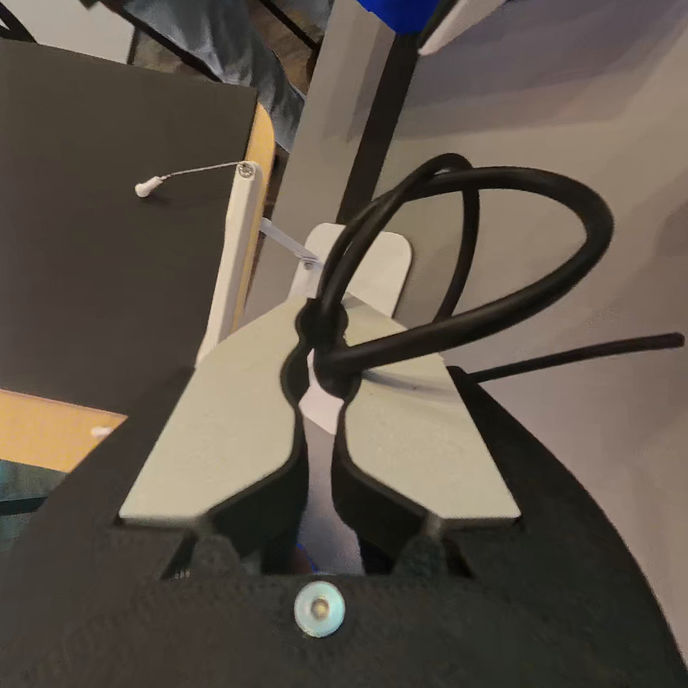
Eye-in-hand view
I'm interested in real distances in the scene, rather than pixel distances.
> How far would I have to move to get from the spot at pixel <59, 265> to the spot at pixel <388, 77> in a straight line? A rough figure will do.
It's about 0.40 metres.
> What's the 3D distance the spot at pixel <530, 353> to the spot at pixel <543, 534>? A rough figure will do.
Straight line: 0.29 metres.
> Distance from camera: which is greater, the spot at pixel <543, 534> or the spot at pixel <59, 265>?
The spot at pixel <59, 265>, it's more distant.
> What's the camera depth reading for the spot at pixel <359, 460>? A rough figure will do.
Its depth is about 0.07 metres.
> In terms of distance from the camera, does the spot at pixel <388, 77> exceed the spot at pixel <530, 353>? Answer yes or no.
Yes
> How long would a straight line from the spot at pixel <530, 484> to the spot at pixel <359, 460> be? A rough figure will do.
It's about 0.03 metres.
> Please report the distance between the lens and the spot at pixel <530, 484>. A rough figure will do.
Roughly 0.07 metres from the viewpoint.
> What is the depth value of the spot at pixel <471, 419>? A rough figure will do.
It's about 0.08 metres away.
